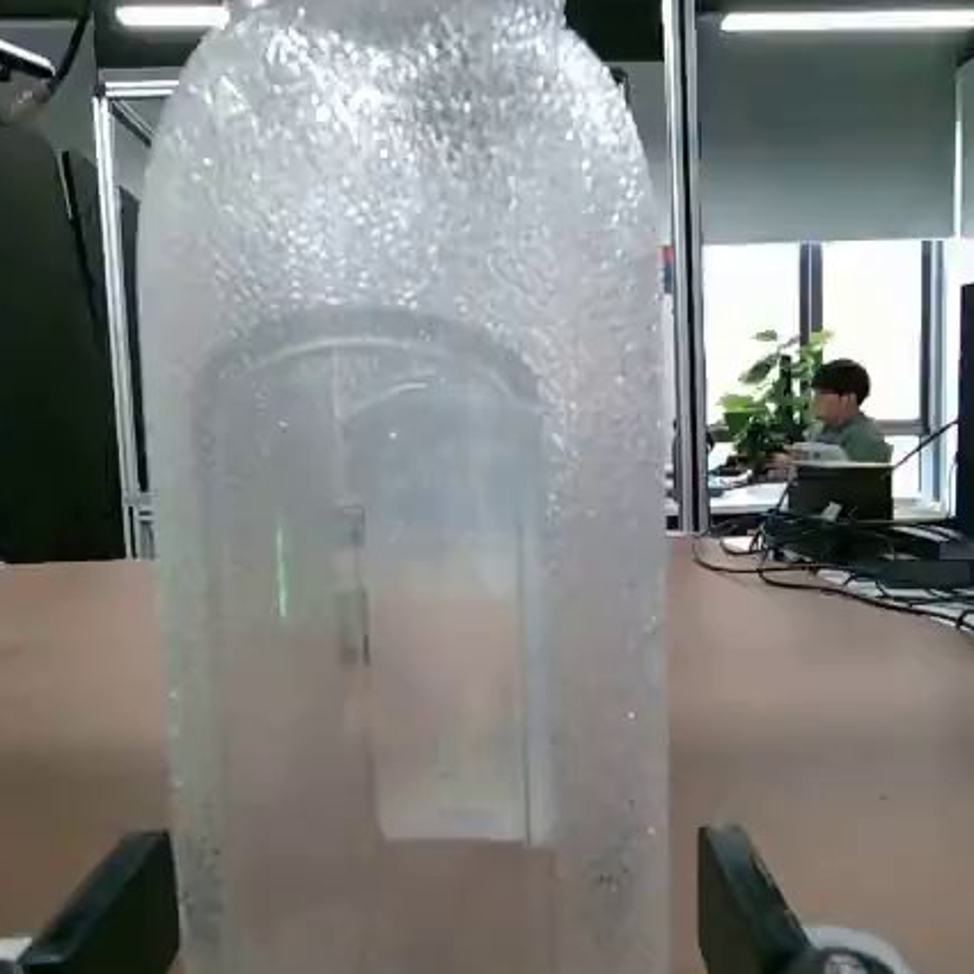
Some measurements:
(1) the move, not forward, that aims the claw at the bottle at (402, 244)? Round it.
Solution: left 0 cm, then up 10 cm
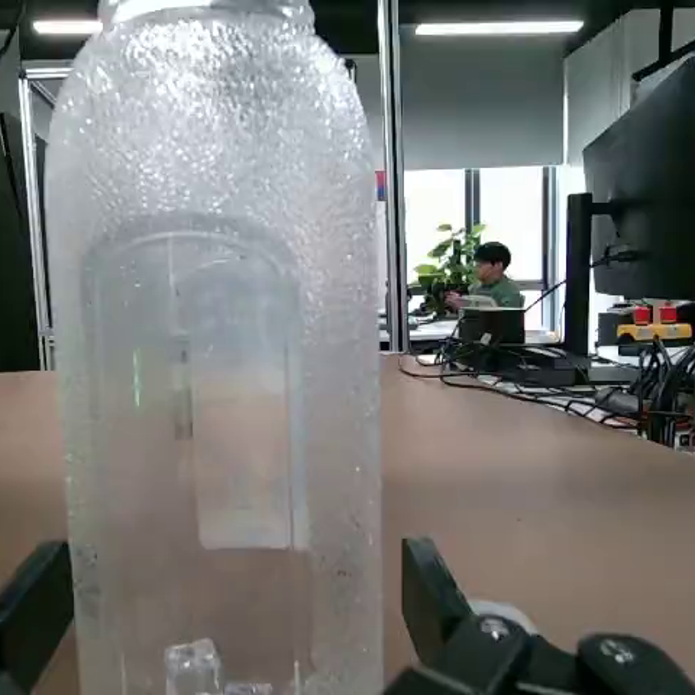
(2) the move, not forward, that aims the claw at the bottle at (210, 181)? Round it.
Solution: left 0 cm, then up 9 cm
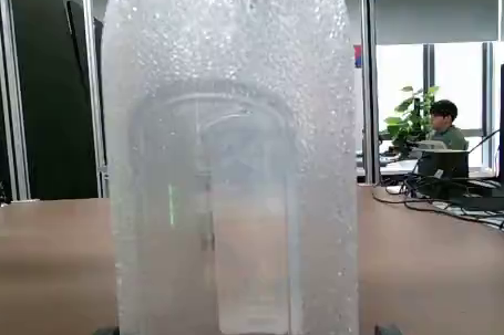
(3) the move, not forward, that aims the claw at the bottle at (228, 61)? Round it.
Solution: left 1 cm, then up 9 cm
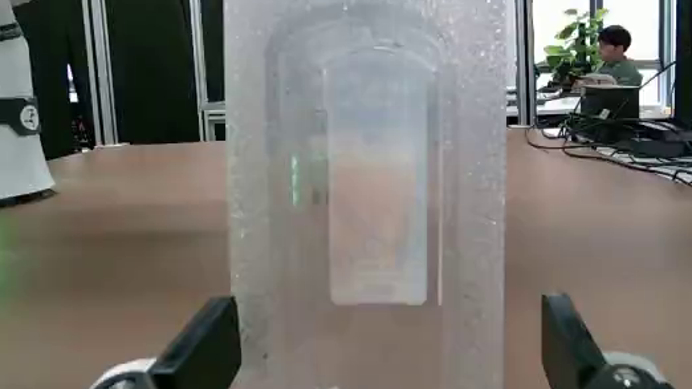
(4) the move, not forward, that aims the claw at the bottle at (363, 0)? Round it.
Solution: left 1 cm, then up 9 cm
